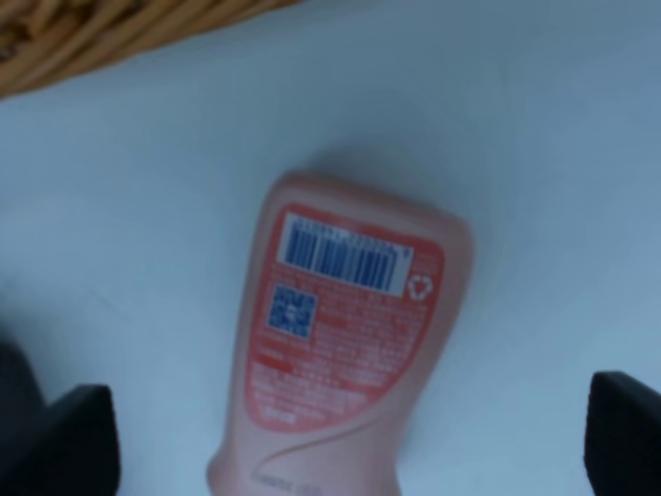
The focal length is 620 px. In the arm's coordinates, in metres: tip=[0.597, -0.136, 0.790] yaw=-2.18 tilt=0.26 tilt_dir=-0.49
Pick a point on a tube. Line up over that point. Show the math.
Tube: pixel (347, 330)
Where the gripper would land: (351, 355)
Error right in the image: about 0.000 m
Error up in the image: about 0.006 m
Image right, in the arm's axes = (cos(yaw), sin(yaw)) = (cos(-2.18), sin(-2.18)) = (-0.572, -0.820)
Image up, in the arm's axes = (-sin(yaw), cos(yaw)) = (0.820, -0.572)
Move = error right * image right + error up * image up = 0.000 * (-0.572, -0.820) + 0.006 * (0.820, -0.572) = (0.005, -0.003) m
Target = tip + move = (0.597, -0.136) + (0.005, -0.003) = (0.602, -0.139) m
Distance to move = sqrt(0.005^2 + (-0.003)^2) = 0.006 m
Already lined up (within 0.02 m)? 0.006 < 0.02, so yes
